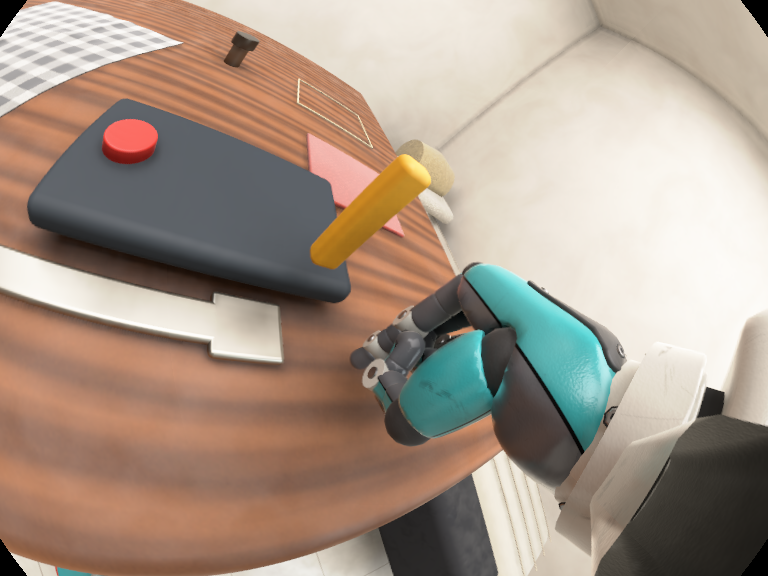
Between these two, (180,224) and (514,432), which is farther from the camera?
(180,224)

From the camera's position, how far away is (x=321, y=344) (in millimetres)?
126

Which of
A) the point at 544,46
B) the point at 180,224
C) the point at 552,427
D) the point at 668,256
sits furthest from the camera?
the point at 544,46

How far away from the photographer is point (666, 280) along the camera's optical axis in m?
0.78

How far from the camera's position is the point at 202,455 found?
64mm

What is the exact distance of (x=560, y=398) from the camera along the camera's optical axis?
3.8 cm

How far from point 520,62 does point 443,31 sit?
2.153 feet

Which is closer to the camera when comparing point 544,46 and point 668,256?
point 668,256

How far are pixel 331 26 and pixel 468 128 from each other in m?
1.23

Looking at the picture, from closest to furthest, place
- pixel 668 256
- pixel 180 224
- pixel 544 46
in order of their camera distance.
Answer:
pixel 180 224 → pixel 668 256 → pixel 544 46

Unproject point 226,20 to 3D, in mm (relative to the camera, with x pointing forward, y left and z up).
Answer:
(303, 321, 545)

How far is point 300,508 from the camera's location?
7.4cm

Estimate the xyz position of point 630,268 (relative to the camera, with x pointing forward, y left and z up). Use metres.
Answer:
(0.929, -1.155, 0.091)

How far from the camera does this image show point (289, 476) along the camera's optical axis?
80 mm

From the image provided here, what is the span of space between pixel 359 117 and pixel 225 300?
0.44 m

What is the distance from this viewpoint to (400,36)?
1158mm

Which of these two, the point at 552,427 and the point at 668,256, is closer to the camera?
the point at 552,427

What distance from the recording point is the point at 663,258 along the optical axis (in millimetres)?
803

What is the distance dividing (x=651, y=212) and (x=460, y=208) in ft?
3.91

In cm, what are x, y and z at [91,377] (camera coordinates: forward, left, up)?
(4.8, 9.1, -2.8)

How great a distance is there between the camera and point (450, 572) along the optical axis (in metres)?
0.41

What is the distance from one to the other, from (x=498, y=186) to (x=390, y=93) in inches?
36.60

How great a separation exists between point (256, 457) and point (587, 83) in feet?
7.36
